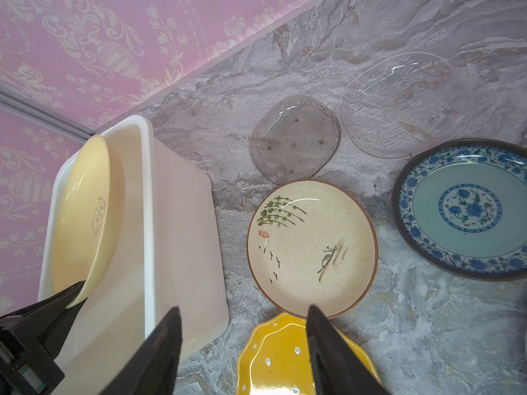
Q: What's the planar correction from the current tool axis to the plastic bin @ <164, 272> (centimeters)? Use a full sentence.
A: The alignment correction needed for the plastic bin @ <164, 272> in the gripper frame is 9.1 centimeters left and 11.2 centimeters down.
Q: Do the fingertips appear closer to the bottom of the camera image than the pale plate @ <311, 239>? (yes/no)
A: Yes.
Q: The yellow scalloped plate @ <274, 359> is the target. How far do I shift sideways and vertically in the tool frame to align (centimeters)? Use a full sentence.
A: The alignment correction needed for the yellow scalloped plate @ <274, 359> in the gripper's frame is 4.8 centimeters right and 25.6 centimeters down.
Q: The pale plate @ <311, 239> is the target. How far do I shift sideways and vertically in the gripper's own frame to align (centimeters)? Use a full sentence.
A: The in-plane displacement from the gripper axis to the pale plate @ <311, 239> amounts to 10.7 centimeters right and 12.2 centimeters down.
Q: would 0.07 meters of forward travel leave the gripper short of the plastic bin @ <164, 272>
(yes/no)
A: Yes
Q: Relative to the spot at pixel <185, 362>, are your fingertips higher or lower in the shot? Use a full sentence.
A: The fingertips are higher in the shot.
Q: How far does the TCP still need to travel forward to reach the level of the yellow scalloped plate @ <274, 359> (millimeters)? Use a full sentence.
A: The gripper's remaining advance to be level with the yellow scalloped plate @ <274, 359> is 121 millimeters.
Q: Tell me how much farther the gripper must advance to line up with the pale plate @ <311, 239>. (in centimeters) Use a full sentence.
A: Counting only the direction the gripper points, the pale plate @ <311, 239> is ahead of the jaw tips by 20.6 centimeters.
